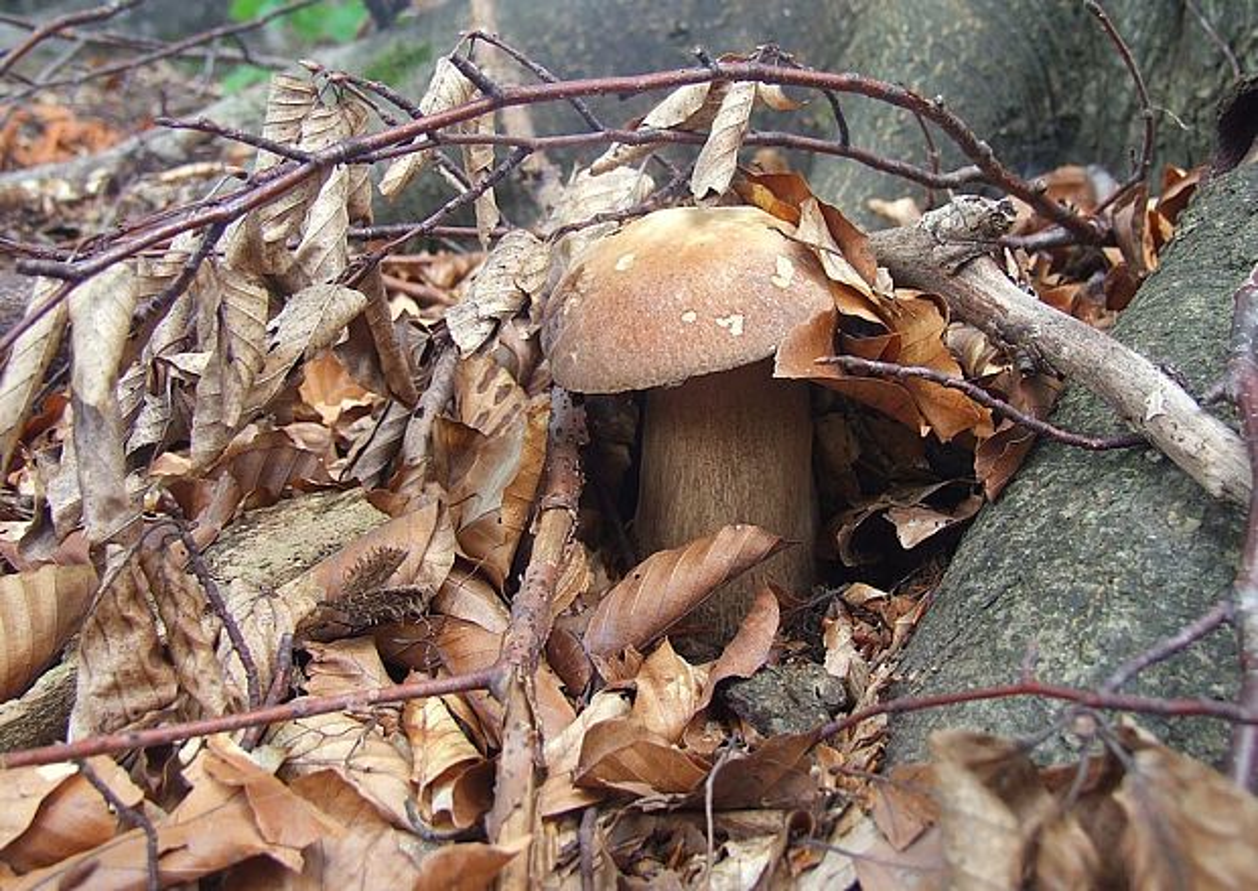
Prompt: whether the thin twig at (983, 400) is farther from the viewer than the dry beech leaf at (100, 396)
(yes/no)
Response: Yes

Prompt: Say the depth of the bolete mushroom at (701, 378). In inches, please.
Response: 18.6

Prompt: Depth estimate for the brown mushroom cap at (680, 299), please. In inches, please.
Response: 17.0

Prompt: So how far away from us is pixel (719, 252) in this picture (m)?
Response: 0.441

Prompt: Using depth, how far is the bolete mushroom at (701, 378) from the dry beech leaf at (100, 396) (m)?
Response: 0.190

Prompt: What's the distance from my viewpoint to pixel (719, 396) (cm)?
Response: 47.5

